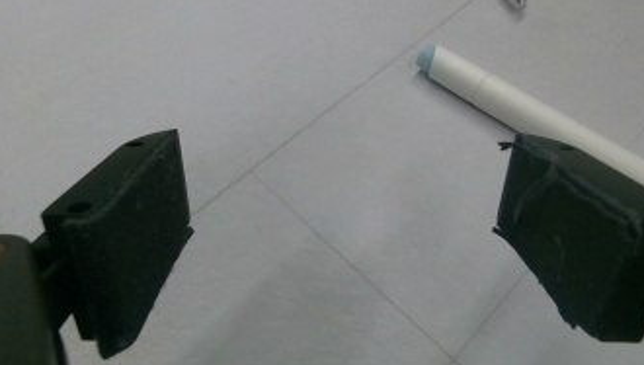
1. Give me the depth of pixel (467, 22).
Pixel (467, 22) appears at a camera distance of 19.6 centimetres.
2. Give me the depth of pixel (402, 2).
Pixel (402, 2) appears at a camera distance of 20.5 centimetres.
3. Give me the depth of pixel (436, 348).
Pixel (436, 348) appears at a camera distance of 12.2 centimetres.
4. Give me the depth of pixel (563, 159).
Pixel (563, 159) appears at a camera distance of 8.3 centimetres.
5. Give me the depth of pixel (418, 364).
Pixel (418, 364) appears at a camera distance of 12.0 centimetres.
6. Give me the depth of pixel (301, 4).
Pixel (301, 4) appears at a camera distance of 20.9 centimetres.
